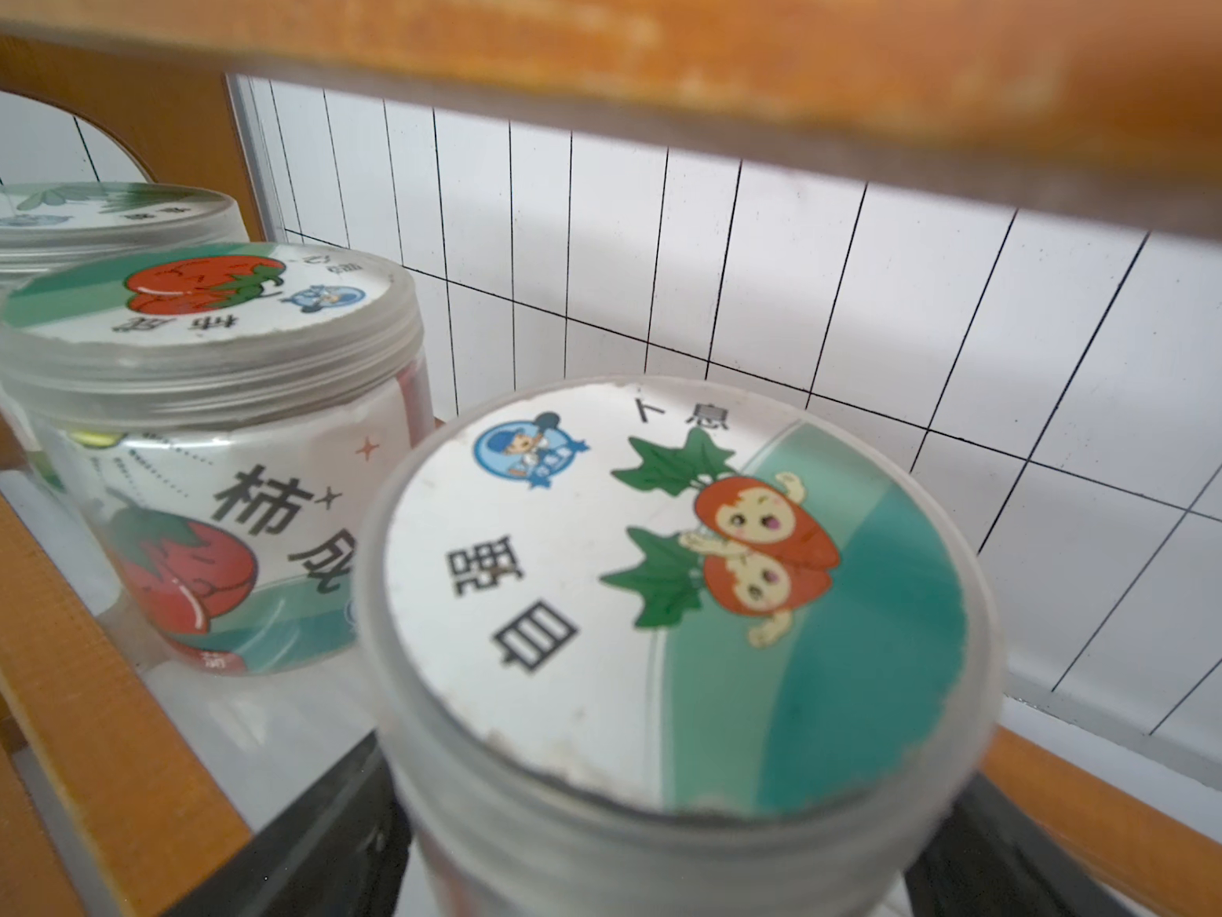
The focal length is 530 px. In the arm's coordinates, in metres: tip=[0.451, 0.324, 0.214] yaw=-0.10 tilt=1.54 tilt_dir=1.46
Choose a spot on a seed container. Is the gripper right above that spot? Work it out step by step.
Seed container: pixel (673, 597)
Where the gripper would land: (656, 746)
Gap right in the picture ≈ -0.003 m
Gap up in the picture ≈ -0.013 m (measured in the arm's xy plane; from this camera angle, the point appears above the landing spot)
Picture right, in the arm's axes = (cos(yaw), sin(yaw)) = (cos(-0.10), sin(-0.10)) = (0.995, -0.100)
Picture up, in the arm's axes = (-sin(yaw), cos(yaw)) = (0.100, 0.995)
Move = gap right × picture right + gap up × picture up = -0.003 × (0.995, -0.100) + (-0.013) × (0.100, 0.995) = (-0.004, -0.013) m
Goal = tip + move = (0.451, 0.324) + (-0.004, -0.013) = (0.447, 0.311) m
Distance to move = √((-0.004)² + (-0.013)²) = 0.014 m
Lined up (within 0.02 m)? 0.014 < 0.02, so yes
